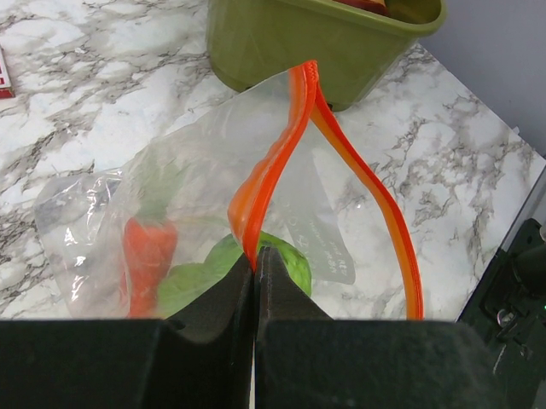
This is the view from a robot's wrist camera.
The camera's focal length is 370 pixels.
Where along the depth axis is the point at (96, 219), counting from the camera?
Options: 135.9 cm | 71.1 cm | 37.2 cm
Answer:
37.2 cm
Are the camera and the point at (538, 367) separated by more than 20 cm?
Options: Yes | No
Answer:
Yes
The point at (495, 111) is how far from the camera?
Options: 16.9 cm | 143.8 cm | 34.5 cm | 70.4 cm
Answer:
70.4 cm
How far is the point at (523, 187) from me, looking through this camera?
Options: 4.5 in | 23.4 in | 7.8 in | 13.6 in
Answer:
23.4 in
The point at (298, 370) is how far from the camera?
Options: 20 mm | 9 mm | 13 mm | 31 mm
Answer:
31 mm
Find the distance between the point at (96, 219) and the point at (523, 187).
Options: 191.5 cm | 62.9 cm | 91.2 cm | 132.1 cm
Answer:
62.9 cm
